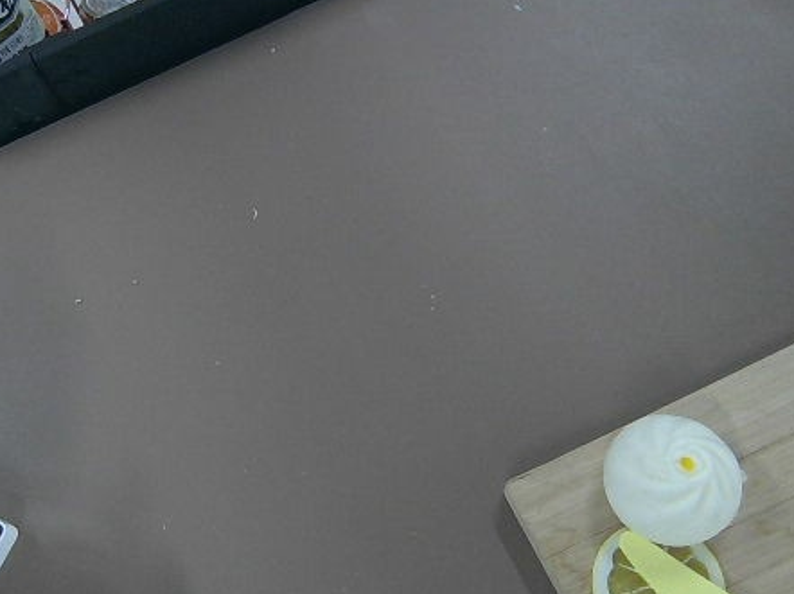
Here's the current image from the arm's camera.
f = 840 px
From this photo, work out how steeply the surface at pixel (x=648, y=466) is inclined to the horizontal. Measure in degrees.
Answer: 24°
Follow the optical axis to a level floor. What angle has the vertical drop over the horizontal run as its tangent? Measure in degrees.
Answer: 65°
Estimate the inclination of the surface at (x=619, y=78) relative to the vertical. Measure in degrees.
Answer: 90°
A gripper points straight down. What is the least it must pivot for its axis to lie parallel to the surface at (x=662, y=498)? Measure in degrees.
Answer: 61°
